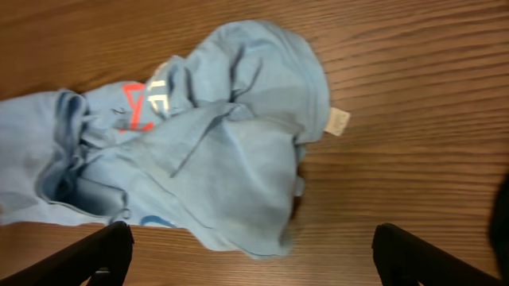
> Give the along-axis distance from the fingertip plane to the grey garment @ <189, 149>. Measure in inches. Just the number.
6.3
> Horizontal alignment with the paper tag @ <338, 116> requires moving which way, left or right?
right
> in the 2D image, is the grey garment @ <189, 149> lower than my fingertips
no
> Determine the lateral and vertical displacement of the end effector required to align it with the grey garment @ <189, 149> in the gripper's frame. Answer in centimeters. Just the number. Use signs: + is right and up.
-6.3, -4.3
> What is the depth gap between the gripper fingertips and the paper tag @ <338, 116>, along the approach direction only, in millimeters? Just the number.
181
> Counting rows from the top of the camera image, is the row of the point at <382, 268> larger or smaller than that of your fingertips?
larger
